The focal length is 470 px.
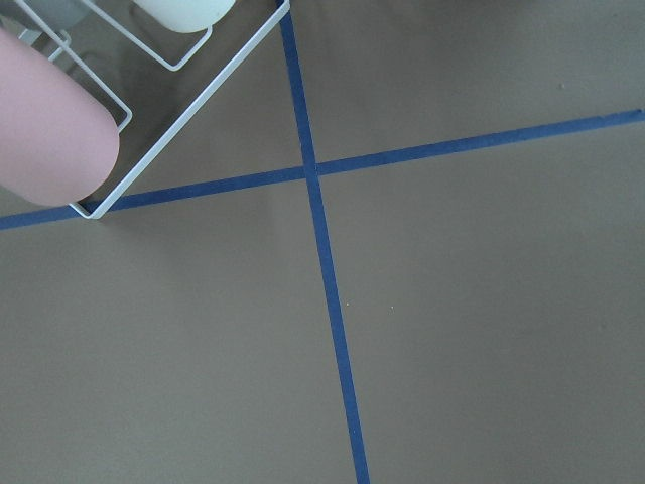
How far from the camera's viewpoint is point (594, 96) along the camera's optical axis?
36.9 centimetres

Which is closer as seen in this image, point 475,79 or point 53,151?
point 53,151

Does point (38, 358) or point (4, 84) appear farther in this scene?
point (38, 358)

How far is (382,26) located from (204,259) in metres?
0.230

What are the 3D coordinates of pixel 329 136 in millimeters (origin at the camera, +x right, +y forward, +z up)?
(5, 368, 85)

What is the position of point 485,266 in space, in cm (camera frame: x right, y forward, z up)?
(12.8, 37.0, -1.7)

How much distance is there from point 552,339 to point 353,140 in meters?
0.222

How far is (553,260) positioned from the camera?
0.370 m

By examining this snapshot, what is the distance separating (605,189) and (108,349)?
0.411 m

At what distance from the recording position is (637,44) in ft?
1.211

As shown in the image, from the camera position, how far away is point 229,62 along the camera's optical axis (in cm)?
36.5

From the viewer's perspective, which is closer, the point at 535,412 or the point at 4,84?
the point at 4,84

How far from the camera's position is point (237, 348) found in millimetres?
368

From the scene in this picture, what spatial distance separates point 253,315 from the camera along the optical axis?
0.368m

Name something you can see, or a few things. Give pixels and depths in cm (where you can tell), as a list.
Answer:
- pink cup [49, 132]: 25.9 cm
- wire rack [184, 118]

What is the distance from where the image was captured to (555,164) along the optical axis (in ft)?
1.212

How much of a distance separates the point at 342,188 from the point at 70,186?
18.9 cm

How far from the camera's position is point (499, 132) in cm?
36.9
